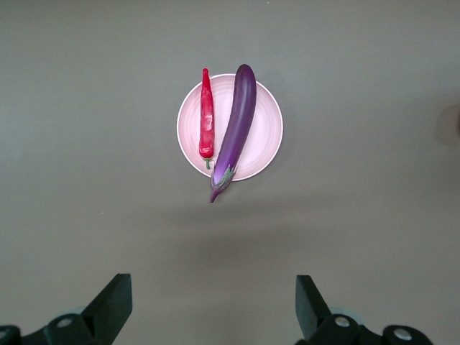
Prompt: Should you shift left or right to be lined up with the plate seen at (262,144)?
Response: Right

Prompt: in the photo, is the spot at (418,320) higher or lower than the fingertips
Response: Lower

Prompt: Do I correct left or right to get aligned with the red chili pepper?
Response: Left

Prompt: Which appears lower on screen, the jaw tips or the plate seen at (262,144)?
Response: The jaw tips

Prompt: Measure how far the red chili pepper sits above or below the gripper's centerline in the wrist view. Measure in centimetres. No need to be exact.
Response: 13 cm up

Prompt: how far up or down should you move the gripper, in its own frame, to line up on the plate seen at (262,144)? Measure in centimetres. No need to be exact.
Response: 9 cm up

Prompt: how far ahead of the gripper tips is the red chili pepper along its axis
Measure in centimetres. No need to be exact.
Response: 36 cm

